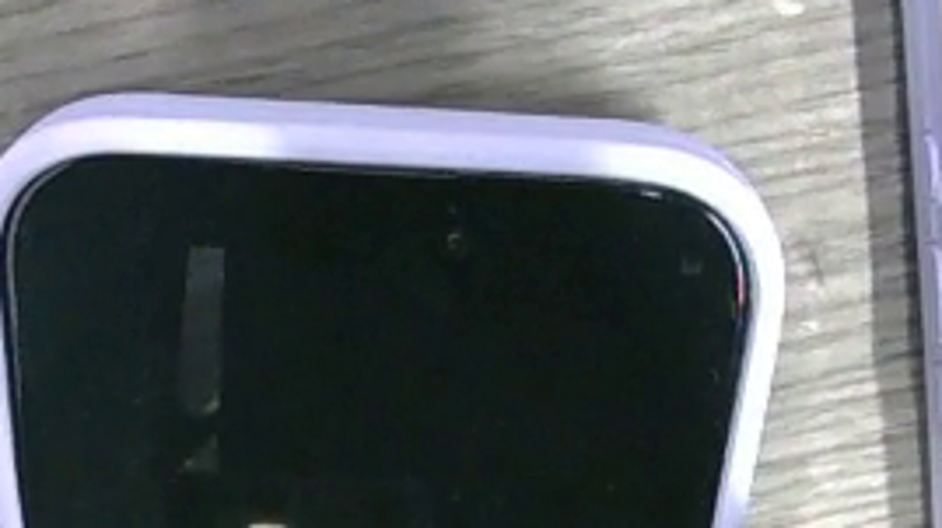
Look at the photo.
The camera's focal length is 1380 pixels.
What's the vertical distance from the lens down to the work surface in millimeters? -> It's 131 mm up.
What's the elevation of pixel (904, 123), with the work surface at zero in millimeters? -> Its height is 0 mm.
